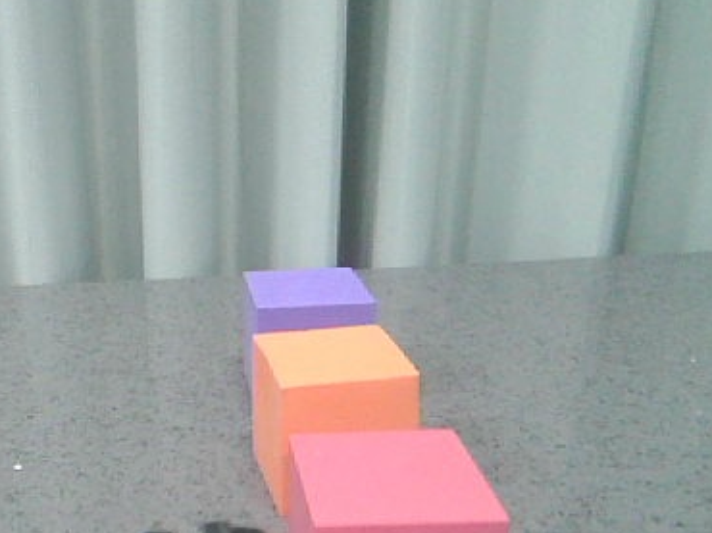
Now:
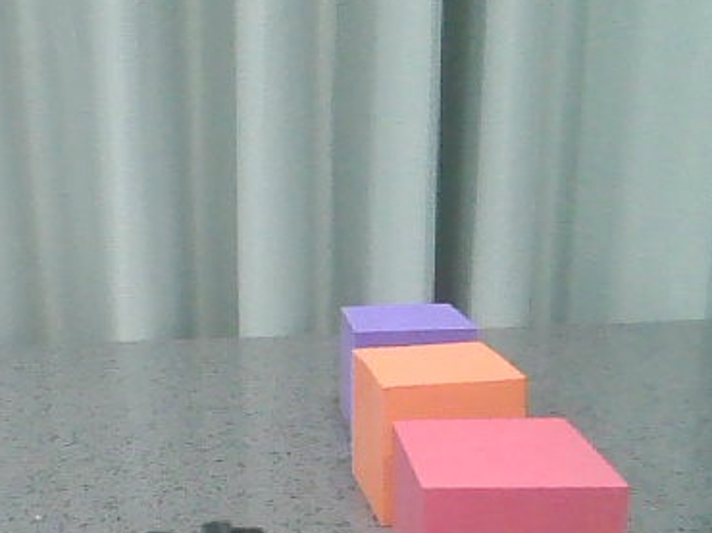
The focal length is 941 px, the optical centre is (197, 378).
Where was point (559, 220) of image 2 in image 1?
[461, 157]
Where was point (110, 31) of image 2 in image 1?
out of view
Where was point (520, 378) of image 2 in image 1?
[415, 374]
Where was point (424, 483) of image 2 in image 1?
[317, 521]
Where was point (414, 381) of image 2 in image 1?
[312, 379]
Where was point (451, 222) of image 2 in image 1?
[355, 160]
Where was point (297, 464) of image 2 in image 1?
[199, 442]
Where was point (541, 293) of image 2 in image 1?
[442, 231]
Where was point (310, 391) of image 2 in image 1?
[214, 350]
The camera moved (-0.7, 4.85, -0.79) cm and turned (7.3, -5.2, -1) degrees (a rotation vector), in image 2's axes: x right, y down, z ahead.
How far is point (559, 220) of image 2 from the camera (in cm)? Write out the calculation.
In image 1: (461, 157)
Lens distortion: small
Without the rotation = (461, 157) rotated by (-7.3, 5.2, 1) degrees = (552, 281)
Parallax in y = 281 - 220 = 61 px
Pixels from centre = 281 - 378 = -97 px
Depth = (focal length * move down - pixels from centre * move ahead) / parallax = (941 * 4.85 - (-97) * (-0.79)) / 61 = (4563.85 - 76.63) / 61 = 4487.22 / 61 = 73.6 cm
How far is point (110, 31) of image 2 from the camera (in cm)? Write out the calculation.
In image 1: out of view, so can't triangulate
Estimated depth: about 65.9 cm
